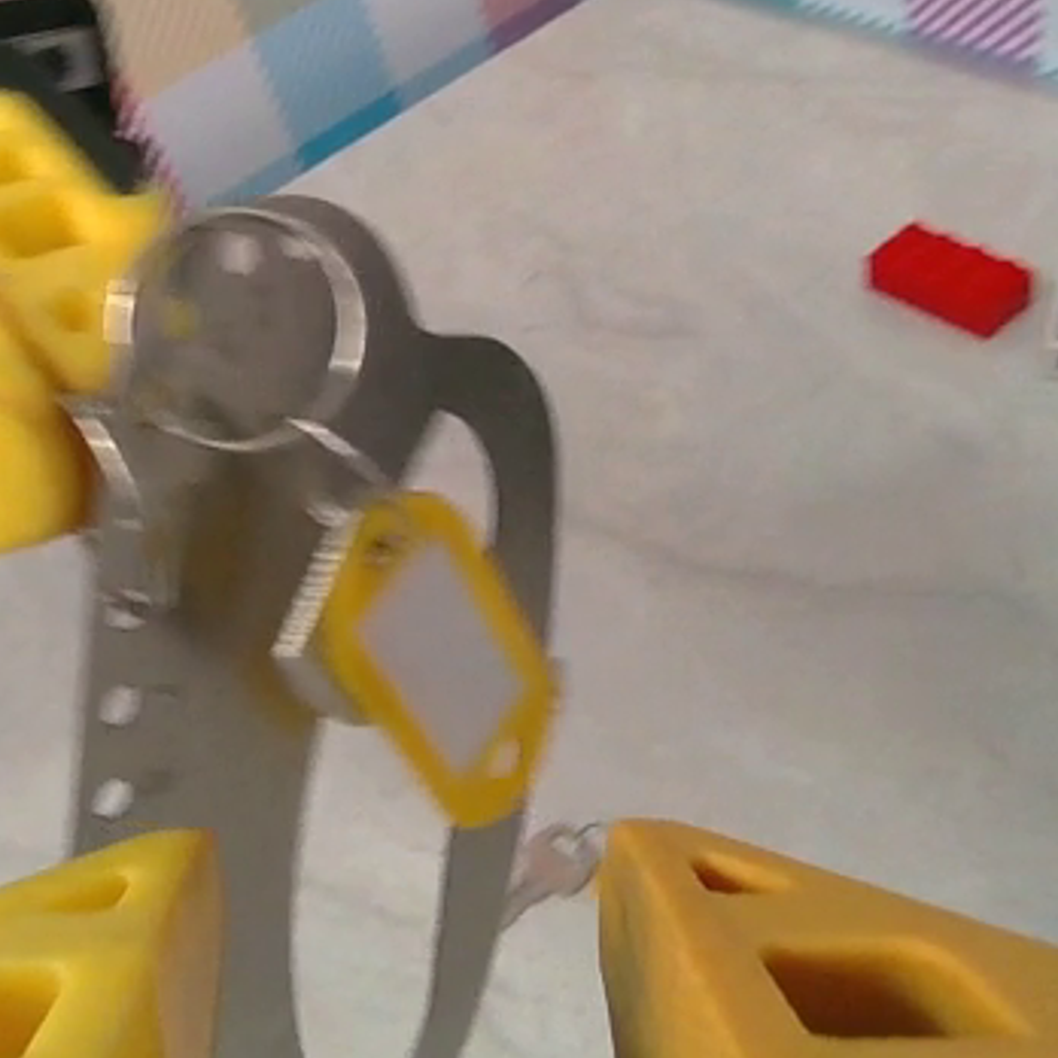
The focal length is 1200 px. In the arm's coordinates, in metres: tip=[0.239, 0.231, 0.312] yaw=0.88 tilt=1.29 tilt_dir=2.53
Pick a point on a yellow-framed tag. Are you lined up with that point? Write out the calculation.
Yellow-framed tag: at (433, 658)
Where the gripper would land, going straight down: below the picture
Offset right in the picture ~ 0.001 m
Offset up in the picture ~ 0.029 m
Picture right, in the arm's axes = (cos(yaw), sin(yaw)) = (cos(0.88), sin(0.88)) = (0.637, 0.771)
Picture up, in the arm's axes = (-sin(yaw), cos(yaw)) = (-0.771, 0.637)
Move = offset right * picture right + offset up * picture up = 0.001 * (0.637, 0.771) + 0.029 * (-0.771, 0.637) = (-0.022, 0.019) m
Goal = tip + move = (0.239, 0.231) + (-0.022, 0.019) = (0.217, 0.250) m
Distance to move = sqrt((-0.022)**2 + 0.019**2) = 0.029 m
Lined up (within 0.02 m)? 0.029 >= 0.02, so no
